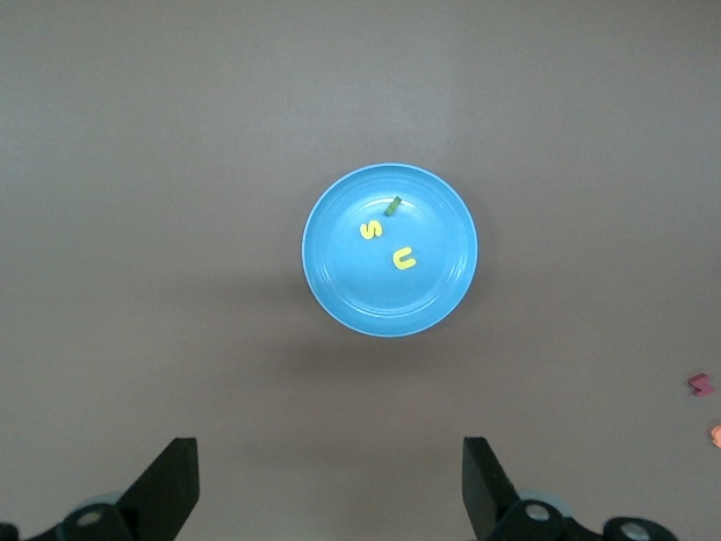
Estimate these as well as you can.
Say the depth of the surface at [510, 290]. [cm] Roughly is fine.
54 cm
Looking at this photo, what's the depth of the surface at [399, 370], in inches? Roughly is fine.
22 in
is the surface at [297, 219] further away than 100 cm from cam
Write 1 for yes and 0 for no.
0
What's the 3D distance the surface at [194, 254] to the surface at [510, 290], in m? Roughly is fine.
0.38 m
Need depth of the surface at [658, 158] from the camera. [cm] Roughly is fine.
51 cm
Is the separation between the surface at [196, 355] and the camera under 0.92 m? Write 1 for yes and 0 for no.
1
